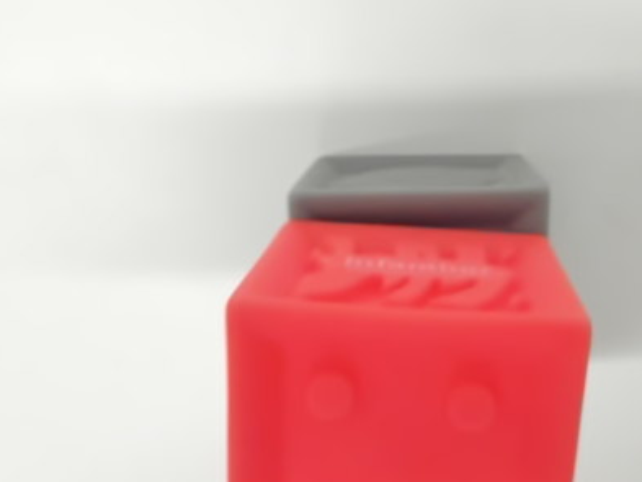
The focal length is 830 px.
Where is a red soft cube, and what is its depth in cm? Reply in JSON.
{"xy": [407, 361], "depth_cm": 12.5}
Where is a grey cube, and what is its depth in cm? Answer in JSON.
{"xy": [448, 190], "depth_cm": 17.4}
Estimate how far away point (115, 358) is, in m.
0.236
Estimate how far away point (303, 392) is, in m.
0.126
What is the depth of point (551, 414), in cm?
12.7
